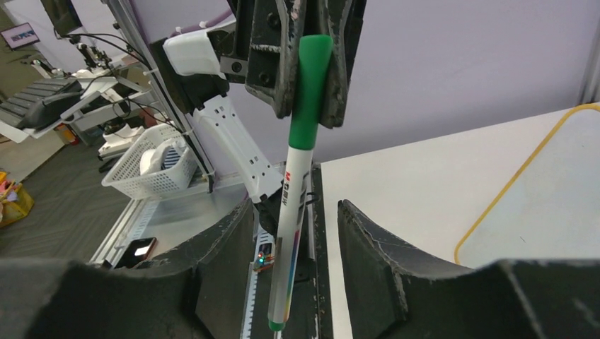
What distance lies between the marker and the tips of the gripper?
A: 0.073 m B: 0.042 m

A

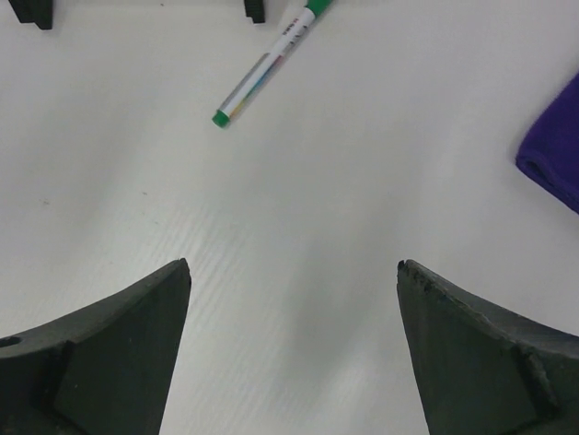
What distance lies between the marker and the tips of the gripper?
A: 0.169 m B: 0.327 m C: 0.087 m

A

